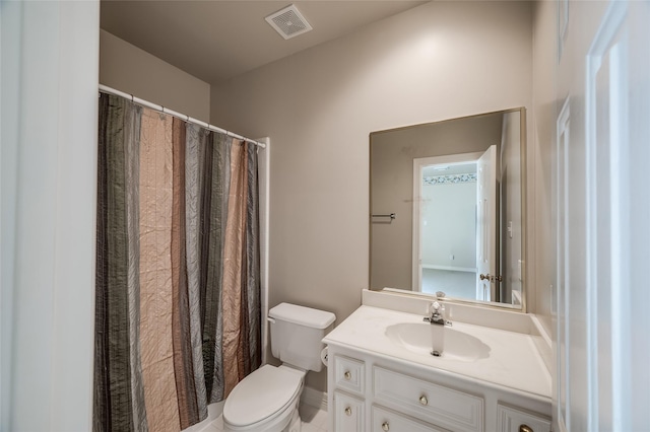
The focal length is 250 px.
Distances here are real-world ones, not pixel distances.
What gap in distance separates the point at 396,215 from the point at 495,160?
57 cm

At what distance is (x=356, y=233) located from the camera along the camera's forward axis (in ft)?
5.41

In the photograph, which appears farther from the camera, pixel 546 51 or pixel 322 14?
pixel 322 14

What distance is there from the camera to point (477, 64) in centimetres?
132

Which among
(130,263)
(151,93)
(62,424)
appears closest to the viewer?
(62,424)

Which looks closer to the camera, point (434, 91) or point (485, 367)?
point (485, 367)

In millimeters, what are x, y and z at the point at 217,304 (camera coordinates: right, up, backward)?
(-682, -566, -1622)

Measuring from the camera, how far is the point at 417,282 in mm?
1470

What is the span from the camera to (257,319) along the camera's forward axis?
6.32 feet

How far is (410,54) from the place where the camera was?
1.49 metres

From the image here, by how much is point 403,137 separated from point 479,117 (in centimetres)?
39

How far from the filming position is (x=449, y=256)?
1397 mm

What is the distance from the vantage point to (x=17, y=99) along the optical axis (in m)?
0.43

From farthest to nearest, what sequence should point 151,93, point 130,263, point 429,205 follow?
point 151,93
point 429,205
point 130,263

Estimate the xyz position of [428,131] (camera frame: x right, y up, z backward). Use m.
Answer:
(0.58, 0.48, -1.45)

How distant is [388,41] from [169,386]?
2.36 meters

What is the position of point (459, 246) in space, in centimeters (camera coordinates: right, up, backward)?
(72, -17, -137)

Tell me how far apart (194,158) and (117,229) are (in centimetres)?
57

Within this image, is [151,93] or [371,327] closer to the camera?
[371,327]

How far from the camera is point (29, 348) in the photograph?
0.44 meters

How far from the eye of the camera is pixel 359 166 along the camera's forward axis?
64.7 inches

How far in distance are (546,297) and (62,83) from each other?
5.01 feet

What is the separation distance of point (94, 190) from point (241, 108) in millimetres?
1846
